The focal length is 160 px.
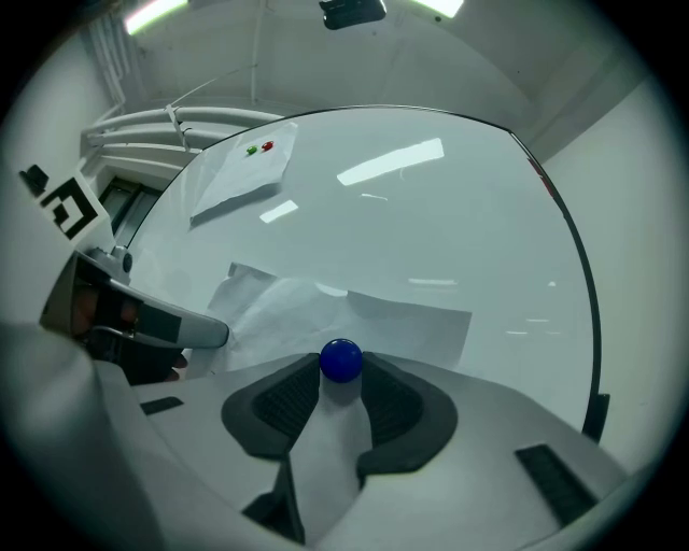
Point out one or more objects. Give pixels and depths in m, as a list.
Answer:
- sheet (398, 318): 0.114 m
- round blue magnet (341, 358): 0.102 m

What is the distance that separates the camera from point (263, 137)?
13.32 inches

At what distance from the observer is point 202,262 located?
178mm

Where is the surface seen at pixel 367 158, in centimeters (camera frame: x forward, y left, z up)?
(20.5, -3.3, 16.5)

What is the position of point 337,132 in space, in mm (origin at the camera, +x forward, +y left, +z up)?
(264, 14, 278)

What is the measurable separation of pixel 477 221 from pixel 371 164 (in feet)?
0.497

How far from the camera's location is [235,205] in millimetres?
214

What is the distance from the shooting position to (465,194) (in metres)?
0.155

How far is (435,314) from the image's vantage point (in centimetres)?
11.1

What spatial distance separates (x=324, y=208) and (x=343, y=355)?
14.9cm

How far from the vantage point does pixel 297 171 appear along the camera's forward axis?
0.219 m

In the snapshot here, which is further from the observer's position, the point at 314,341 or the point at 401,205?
the point at 401,205

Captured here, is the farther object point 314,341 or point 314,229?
point 314,229

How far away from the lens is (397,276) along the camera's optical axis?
129mm

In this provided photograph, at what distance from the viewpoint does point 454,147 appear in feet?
0.653

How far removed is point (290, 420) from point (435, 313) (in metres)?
0.116

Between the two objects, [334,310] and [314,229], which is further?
[314,229]

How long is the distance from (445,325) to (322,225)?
0.471 ft
